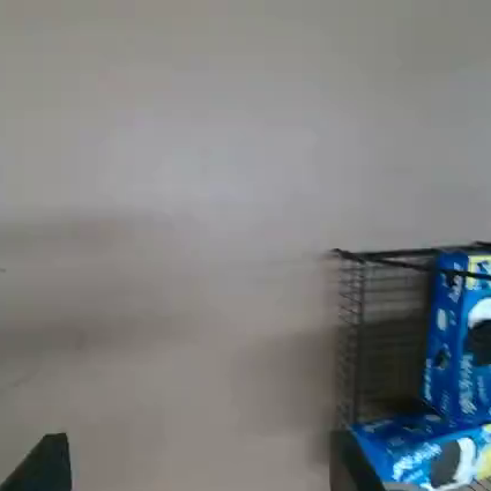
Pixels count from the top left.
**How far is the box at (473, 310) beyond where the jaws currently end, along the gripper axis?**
Around 291 mm

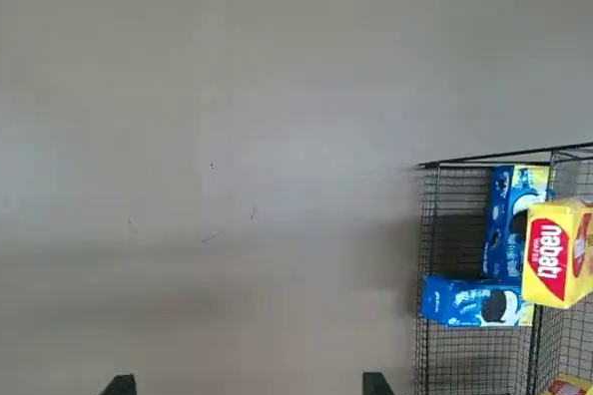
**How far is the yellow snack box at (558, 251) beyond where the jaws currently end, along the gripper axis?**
Around 189 mm

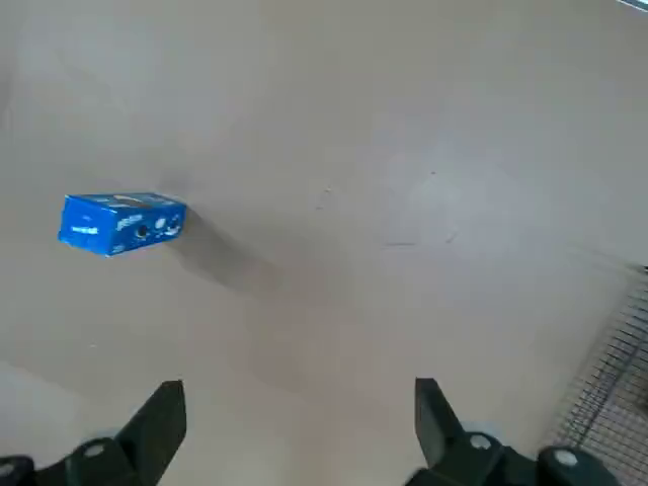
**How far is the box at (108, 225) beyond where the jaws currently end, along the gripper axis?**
Around 275 mm

